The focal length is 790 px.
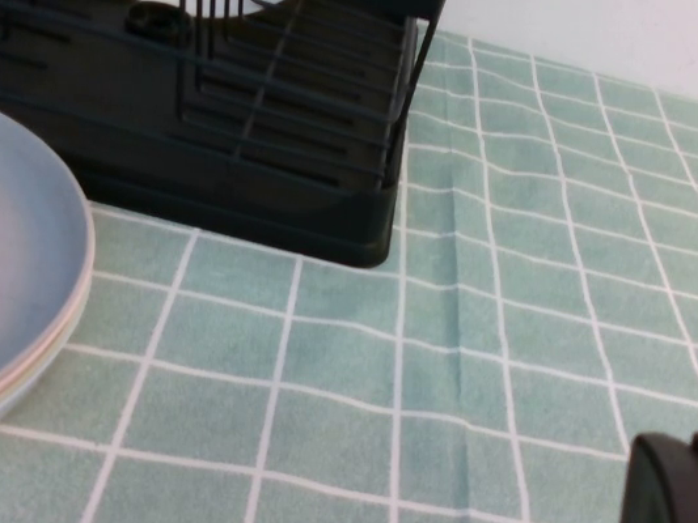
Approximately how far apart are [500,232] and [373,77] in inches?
5.38

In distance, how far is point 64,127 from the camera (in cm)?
35.8

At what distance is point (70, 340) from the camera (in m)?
0.301

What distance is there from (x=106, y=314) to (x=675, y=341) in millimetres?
271

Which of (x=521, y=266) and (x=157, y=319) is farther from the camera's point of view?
(x=521, y=266)

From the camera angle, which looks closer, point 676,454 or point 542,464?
point 676,454

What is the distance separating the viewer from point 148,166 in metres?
0.357

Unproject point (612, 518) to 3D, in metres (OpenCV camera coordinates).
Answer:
(0.100, 0.098, 0.300)

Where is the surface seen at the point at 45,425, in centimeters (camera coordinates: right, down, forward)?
(-10.3, 5.6, 27.1)

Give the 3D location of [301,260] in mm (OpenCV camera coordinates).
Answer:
(-22, 0, 369)

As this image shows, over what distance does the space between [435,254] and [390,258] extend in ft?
0.084

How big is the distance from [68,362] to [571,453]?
0.198 m

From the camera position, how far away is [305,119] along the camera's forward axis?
428 mm

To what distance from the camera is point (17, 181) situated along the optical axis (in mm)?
323

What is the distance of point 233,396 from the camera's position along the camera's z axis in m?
0.298

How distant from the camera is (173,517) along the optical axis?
0.840ft

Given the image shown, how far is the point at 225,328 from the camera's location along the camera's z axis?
1.063 ft

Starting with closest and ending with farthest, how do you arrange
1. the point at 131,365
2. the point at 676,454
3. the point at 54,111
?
the point at 676,454
the point at 131,365
the point at 54,111

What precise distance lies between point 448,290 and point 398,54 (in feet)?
0.704

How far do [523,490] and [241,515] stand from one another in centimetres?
10.8

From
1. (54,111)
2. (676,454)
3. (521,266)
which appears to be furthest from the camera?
(521,266)

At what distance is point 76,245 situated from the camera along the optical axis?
0.972ft

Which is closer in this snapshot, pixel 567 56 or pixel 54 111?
pixel 54 111
